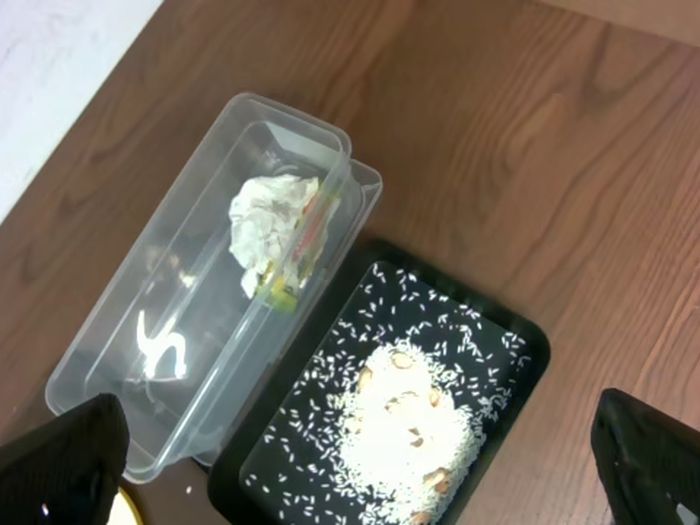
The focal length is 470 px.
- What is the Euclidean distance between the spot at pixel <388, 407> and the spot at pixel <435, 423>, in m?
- Straight line: 0.042 m.
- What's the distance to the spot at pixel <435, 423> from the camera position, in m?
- I'd estimate 0.402 m.
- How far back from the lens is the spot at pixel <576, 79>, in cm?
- I'd say 45.8 cm.
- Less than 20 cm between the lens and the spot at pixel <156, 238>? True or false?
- false
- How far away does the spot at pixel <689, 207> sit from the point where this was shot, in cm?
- 39.9 cm or so.
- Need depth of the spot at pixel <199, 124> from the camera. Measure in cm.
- The spot at pixel <199, 124> sits about 56.7 cm away.
